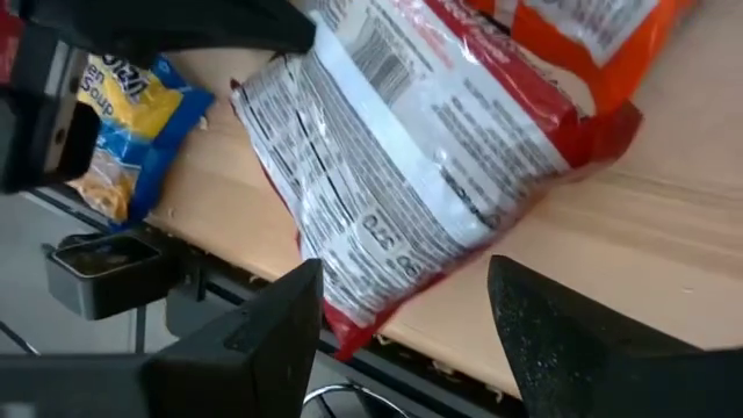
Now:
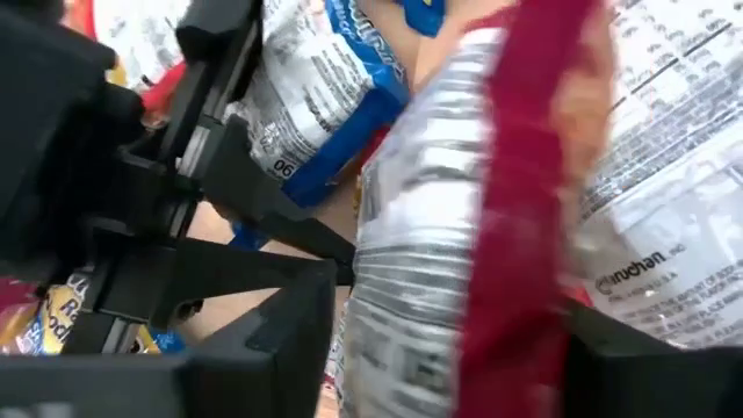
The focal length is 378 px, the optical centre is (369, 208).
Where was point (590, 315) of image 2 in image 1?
on the gripper
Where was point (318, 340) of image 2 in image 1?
on the gripper
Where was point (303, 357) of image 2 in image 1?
on the gripper
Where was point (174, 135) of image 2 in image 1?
out of view
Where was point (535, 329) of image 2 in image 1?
on the gripper
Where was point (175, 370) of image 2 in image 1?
on the gripper
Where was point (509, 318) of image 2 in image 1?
on the gripper
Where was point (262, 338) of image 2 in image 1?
on the gripper
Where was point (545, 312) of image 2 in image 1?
on the gripper
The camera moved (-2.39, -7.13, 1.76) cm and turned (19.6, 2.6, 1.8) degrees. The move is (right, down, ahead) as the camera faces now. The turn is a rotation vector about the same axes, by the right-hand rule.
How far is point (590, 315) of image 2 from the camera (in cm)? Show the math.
Same point in image 1: it moves with the camera, so can't triangulate
Estimated depth ≈ 6.6 cm
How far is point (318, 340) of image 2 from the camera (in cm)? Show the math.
Same point in image 1: it moves with the camera, so can't triangulate
Estimated depth ≈ 8.1 cm
